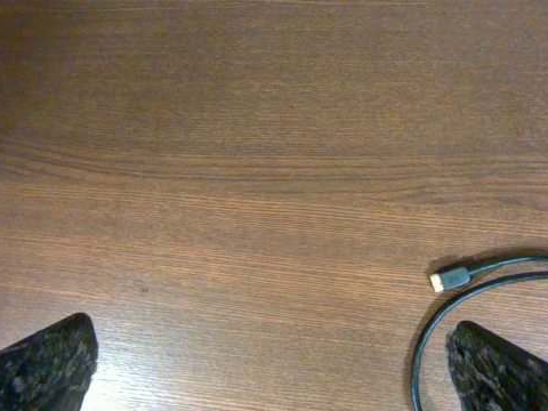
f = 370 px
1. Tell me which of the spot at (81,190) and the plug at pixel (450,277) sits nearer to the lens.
It looks like the plug at pixel (450,277) is nearer.
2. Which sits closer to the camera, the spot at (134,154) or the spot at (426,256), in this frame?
The spot at (426,256) is the nearer one.
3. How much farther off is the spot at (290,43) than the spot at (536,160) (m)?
By about 0.050 metres.
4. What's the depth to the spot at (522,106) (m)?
Somewhere near 0.282 metres.
